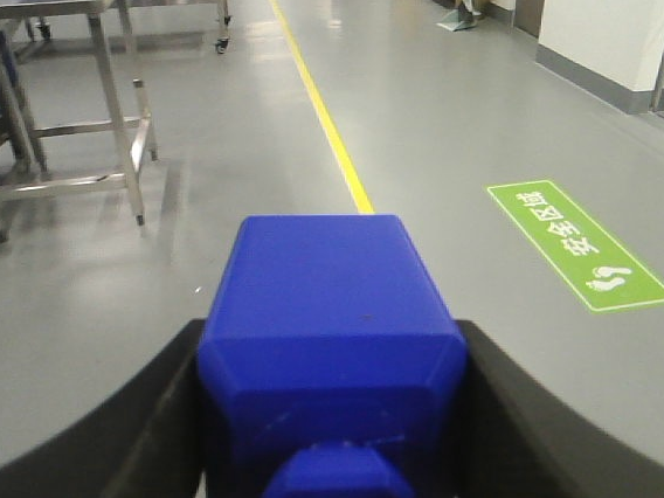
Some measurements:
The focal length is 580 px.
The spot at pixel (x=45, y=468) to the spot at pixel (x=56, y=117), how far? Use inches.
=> 131.6 in
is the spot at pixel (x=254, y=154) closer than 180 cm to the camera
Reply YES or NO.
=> NO
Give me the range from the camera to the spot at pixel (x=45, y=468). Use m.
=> 0.071 m
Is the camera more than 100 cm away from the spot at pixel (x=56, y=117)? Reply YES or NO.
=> YES
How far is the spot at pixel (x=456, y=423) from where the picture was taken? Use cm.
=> 10.2 cm
